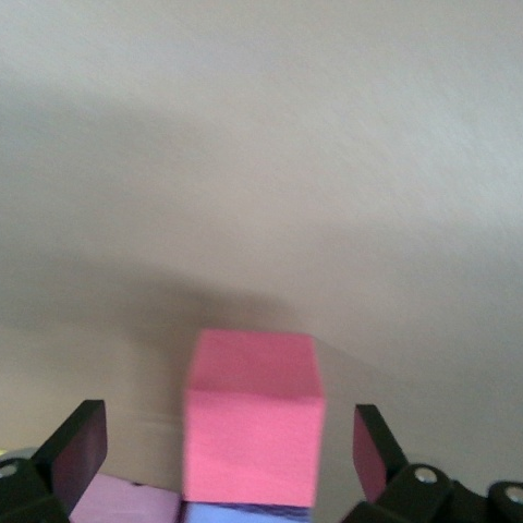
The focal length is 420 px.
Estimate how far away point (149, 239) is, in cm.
21.7
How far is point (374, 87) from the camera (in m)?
0.20
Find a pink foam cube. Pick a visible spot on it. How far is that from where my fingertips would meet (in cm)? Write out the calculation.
Where the fingertips would meet: pixel (230, 425), depth: about 16.4 cm
Pink foam cube: pixel (254, 432), depth: about 16.7 cm
Ahead = object depth - fingertip depth = 16.7 - 16.4 = 0.3 cm
Right of the fingertips: about 0.9 cm
Down from the fingertips: about 0.3 cm
Straight-line distance = sqrt(ahead^2 + right^2 + down^2) = sqrt(0.3^2 + 0.9^2 + 0.3^2) = 1.0 cm
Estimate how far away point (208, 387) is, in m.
0.17
